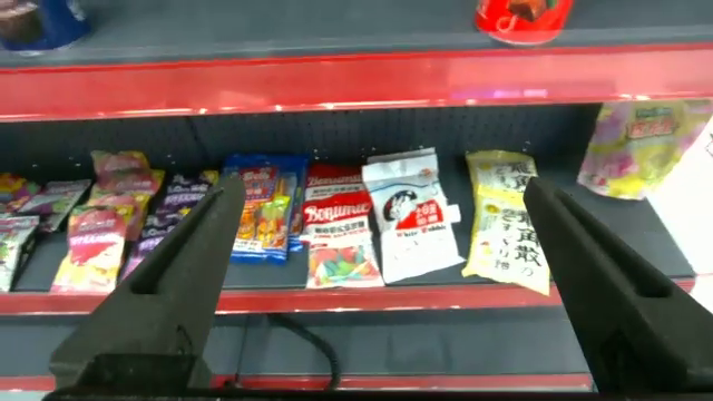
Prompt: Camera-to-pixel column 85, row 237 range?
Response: 0.658 m

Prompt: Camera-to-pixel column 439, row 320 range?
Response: 0.961 m

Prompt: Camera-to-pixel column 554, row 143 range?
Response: 0.746 m

